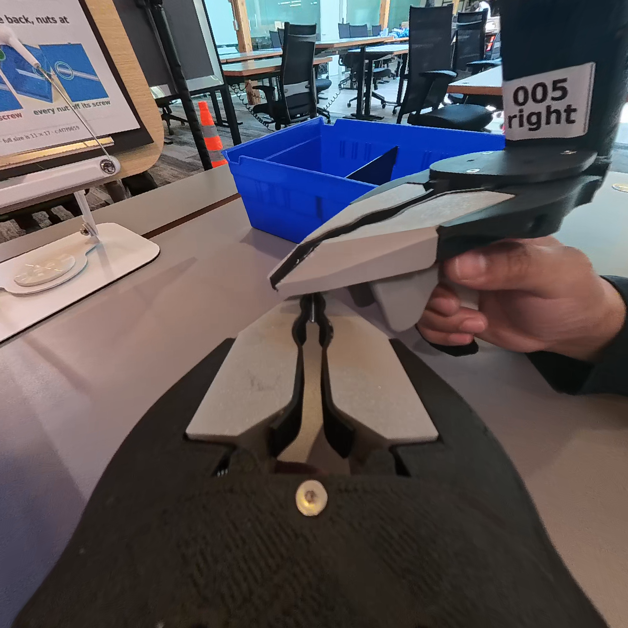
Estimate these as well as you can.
<question>From where this photo was taken, how far away is the spot at (7,20)?</question>
<answer>approximately 19.0 centimeters</answer>
<question>Quick one: depth of the spot at (104,292)?</question>
<answer>approximately 30.8 centimeters</answer>
<question>If I'm looking through this camera, how far away is the spot at (23,29)?</question>
<answer>approximately 19.6 centimeters</answer>
<question>The spot at (441,79) is how far from the camera?</question>
<answer>approximately 176.2 centimeters</answer>
<question>Calculate the distance from the spot at (23,29) to the spot at (441,79).</question>
<answer>approximately 233.3 centimeters</answer>
<question>Which of these is closer to the viewer: the spot at (399,46) or the spot at (253,335)?</question>
<answer>the spot at (253,335)</answer>
